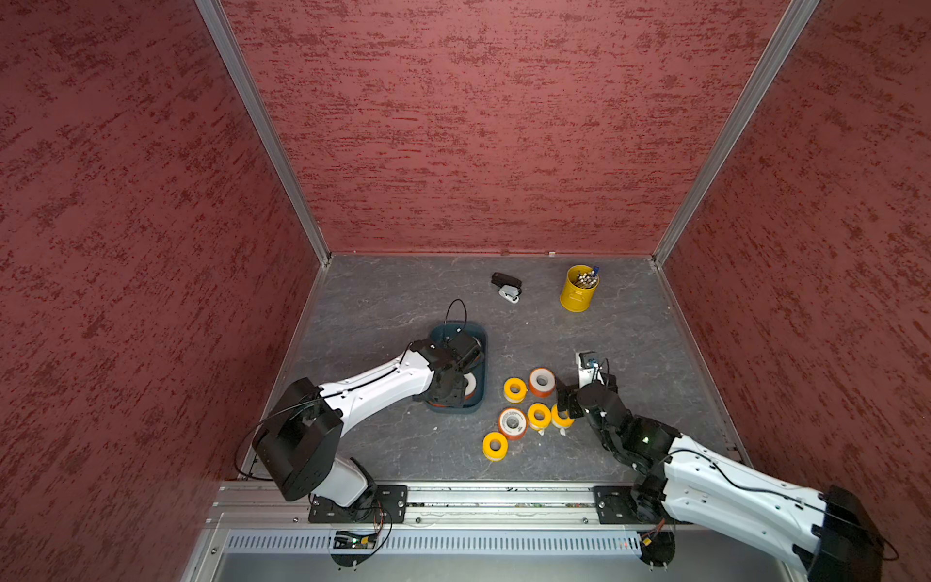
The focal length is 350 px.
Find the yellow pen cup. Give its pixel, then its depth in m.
(582, 281), 0.942 m
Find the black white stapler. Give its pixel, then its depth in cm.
(509, 289), 110.2 cm
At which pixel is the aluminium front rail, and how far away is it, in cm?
(442, 508), 76.6 cm
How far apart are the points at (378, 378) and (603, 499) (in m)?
0.58
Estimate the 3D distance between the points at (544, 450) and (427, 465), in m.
0.28
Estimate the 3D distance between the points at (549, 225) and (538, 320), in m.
0.33
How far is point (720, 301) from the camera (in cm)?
97.2
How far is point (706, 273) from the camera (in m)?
1.03
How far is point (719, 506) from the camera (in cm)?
57.5
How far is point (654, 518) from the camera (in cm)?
66.0
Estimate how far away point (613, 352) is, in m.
1.00
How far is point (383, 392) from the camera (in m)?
0.51
